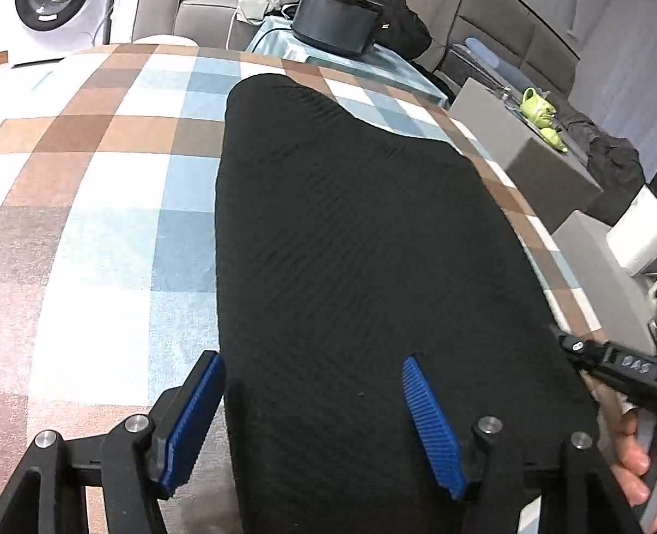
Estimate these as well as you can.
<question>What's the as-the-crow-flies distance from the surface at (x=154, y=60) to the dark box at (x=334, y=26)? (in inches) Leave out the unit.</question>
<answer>27.5</answer>
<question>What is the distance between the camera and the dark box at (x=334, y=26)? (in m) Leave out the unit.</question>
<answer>0.840</answer>
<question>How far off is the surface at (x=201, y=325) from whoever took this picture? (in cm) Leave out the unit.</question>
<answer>18.1</answer>
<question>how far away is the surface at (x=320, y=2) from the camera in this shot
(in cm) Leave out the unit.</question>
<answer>78.6</answer>
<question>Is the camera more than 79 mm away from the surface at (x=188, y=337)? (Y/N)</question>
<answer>Y</answer>
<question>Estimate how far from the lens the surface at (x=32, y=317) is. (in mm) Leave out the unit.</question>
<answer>137</answer>
